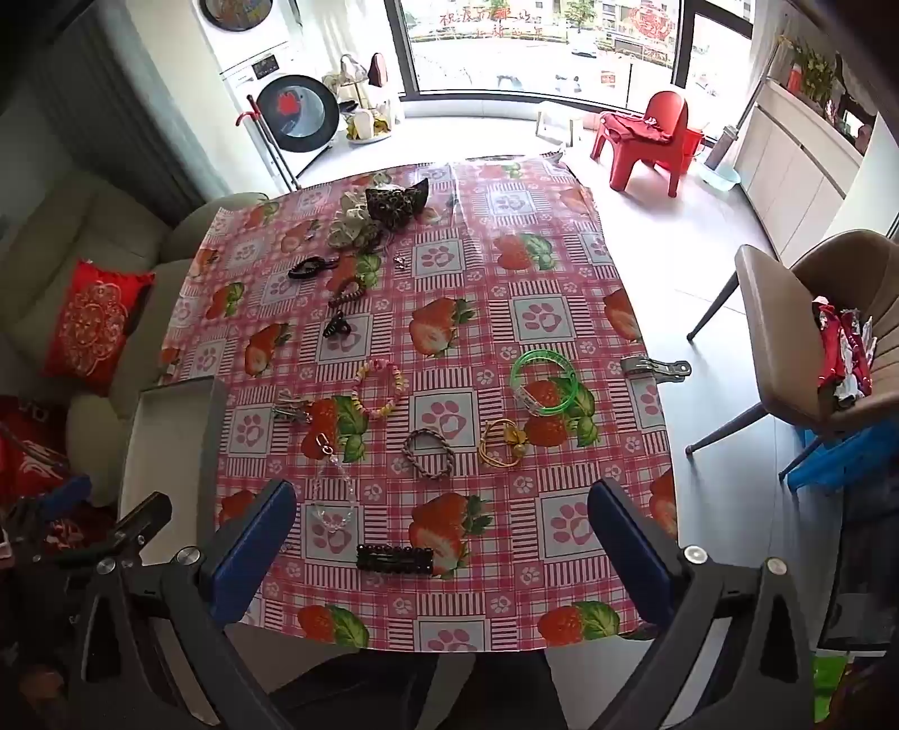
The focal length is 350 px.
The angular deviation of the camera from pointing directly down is 29 deg.
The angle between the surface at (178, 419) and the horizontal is 1 deg.
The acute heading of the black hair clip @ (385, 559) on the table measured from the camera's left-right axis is 1 deg.
